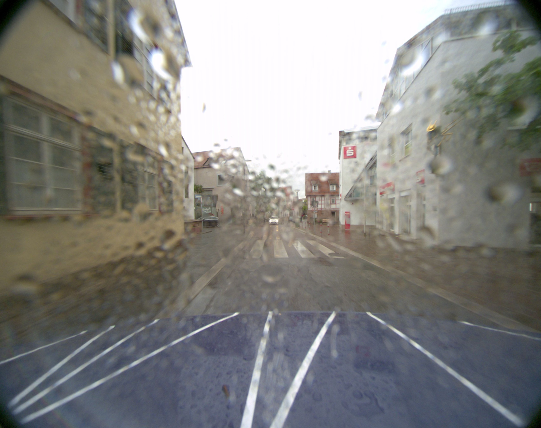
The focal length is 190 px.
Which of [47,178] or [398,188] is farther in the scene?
[398,188]

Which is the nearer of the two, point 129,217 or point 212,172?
point 129,217

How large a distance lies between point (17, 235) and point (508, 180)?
43.3ft

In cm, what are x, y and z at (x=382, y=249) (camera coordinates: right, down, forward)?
(870, 264, 1497)

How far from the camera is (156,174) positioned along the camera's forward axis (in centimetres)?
535

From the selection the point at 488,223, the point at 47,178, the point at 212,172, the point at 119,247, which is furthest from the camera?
the point at 212,172

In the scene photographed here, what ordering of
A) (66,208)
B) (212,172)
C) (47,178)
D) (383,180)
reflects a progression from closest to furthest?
(47,178) → (66,208) → (383,180) → (212,172)

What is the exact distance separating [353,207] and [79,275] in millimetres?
19927

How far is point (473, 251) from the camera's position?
754 centimetres

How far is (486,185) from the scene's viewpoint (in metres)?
7.37

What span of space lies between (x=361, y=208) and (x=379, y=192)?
376 cm

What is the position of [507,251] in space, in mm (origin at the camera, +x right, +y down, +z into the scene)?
(9058, 1358, 7296)

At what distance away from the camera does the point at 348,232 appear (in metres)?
19.4

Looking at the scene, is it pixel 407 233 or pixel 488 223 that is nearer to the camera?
pixel 488 223

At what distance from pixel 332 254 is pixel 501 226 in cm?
641

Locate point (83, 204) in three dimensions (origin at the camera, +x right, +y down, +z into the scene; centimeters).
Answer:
(-321, -20, 325)

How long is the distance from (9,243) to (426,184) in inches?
484

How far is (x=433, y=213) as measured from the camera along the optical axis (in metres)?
8.27

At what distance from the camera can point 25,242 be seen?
2.47 meters

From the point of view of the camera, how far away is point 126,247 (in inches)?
163

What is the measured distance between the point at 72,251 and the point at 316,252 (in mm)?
7850

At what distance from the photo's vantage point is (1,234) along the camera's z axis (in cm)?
220

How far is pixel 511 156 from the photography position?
7.17 meters
